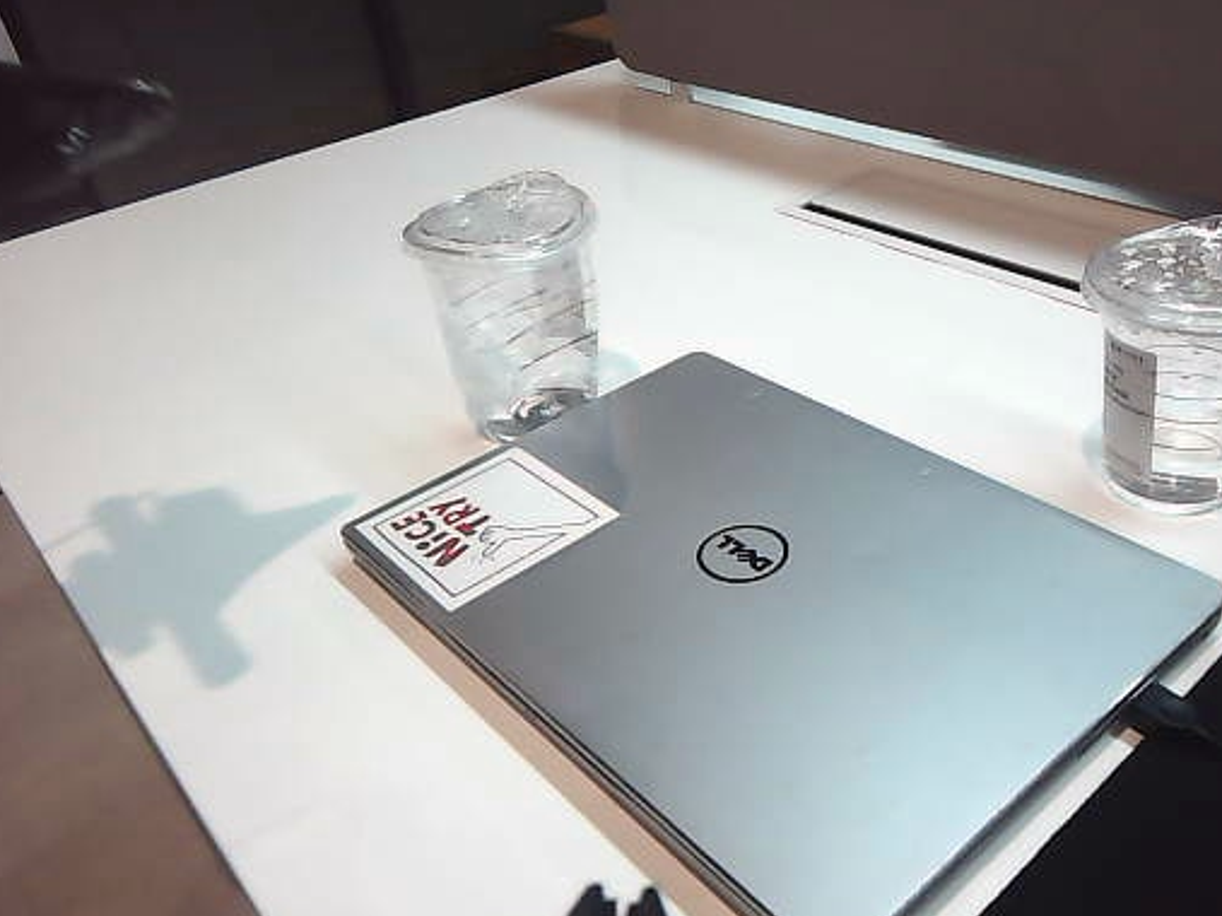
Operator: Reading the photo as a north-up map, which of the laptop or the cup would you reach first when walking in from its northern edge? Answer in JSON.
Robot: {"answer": "the cup"}
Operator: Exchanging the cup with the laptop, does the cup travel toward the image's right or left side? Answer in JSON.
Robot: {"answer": "right"}
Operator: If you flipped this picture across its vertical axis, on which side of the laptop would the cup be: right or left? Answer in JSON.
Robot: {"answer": "right"}
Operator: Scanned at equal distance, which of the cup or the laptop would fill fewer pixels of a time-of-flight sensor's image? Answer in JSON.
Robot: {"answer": "the cup"}
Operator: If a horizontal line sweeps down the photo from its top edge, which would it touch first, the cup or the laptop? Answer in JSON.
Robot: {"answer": "the cup"}
